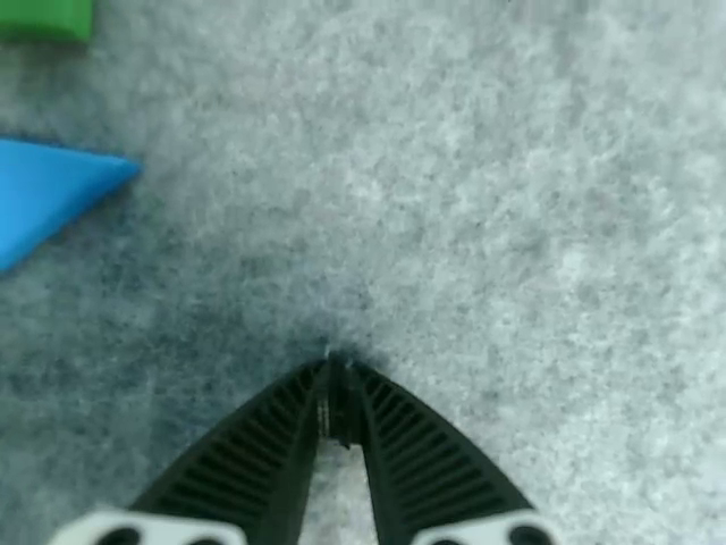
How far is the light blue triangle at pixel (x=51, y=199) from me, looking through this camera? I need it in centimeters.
The depth is 10.7 centimeters.
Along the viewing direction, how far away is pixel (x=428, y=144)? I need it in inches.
About 4.4 inches.
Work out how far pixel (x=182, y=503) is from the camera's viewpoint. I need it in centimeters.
It's 7.8 centimeters away.
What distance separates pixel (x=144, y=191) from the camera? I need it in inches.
I'd estimate 4.5 inches.
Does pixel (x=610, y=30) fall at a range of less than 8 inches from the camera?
yes
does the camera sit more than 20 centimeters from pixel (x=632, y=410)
no
